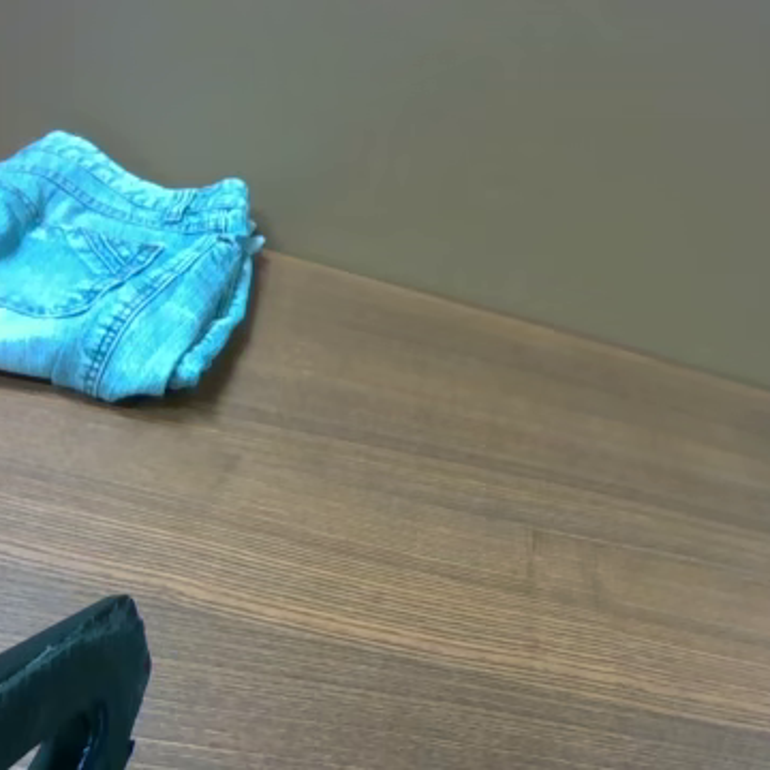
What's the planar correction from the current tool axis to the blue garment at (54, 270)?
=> 26.7 cm to the left, 5.0 cm down
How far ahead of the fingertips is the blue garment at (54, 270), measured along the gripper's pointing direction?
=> approximately 34.1 cm
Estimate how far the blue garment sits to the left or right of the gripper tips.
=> 26.7 cm to the left
